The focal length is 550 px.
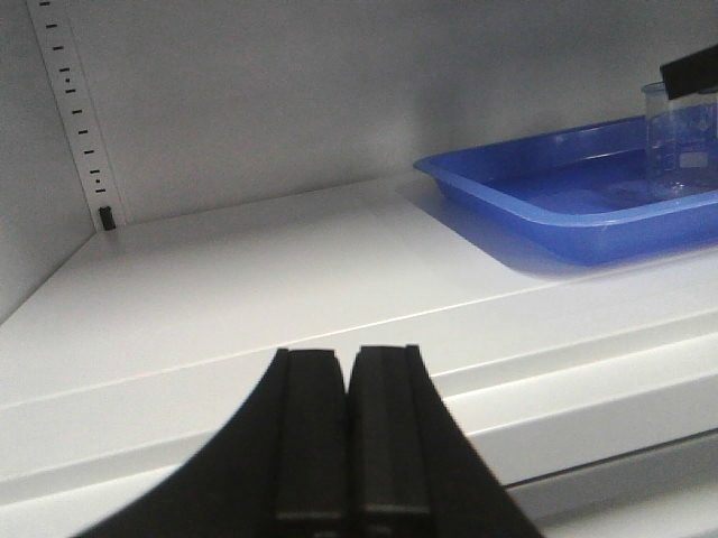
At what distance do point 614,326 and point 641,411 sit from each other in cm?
4.1

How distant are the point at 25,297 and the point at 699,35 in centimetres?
74.3

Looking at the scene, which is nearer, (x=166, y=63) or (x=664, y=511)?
(x=664, y=511)

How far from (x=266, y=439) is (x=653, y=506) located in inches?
8.25

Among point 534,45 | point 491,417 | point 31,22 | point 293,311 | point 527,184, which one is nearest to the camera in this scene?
point 491,417

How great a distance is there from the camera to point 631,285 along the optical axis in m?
0.265

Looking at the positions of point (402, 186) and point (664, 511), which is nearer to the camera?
point (664, 511)

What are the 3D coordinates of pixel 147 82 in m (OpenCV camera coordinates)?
(-0.195, -0.159, 0.549)

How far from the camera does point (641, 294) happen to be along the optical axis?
25.5cm

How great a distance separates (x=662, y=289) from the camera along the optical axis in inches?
10.11

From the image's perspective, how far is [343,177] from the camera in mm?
610

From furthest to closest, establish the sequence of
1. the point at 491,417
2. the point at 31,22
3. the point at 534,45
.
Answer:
the point at 534,45, the point at 31,22, the point at 491,417

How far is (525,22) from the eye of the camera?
60.4 centimetres

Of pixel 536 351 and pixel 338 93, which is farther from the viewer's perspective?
pixel 338 93

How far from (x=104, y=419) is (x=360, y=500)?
7.64 inches

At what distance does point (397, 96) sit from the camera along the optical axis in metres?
0.599

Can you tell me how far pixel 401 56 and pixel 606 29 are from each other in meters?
0.239

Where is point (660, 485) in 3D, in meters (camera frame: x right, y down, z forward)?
(0.123, 0.095, 0.218)

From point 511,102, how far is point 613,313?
0.430 metres

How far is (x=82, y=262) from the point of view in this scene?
18.46 inches

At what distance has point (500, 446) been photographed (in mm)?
198

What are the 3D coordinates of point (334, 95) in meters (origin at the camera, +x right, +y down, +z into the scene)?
(-0.012, -0.157, 0.586)

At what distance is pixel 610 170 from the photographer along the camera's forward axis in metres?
0.470
